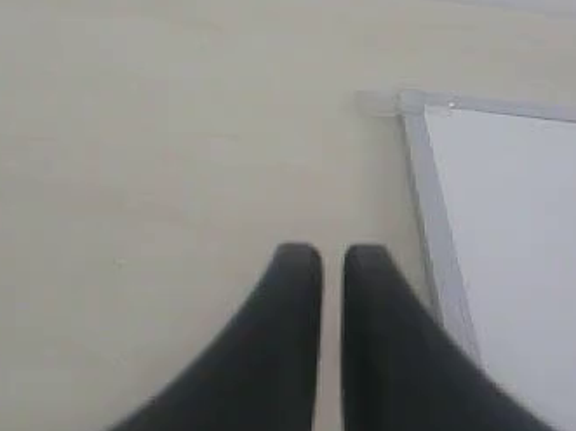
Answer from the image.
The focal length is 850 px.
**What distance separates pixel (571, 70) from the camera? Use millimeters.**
592 millimeters

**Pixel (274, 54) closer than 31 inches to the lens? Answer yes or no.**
Yes

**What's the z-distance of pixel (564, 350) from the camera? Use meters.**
0.375 meters

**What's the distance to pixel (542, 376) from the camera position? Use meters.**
0.363 meters

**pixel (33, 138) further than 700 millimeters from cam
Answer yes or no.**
No

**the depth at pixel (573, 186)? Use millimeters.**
470 millimeters

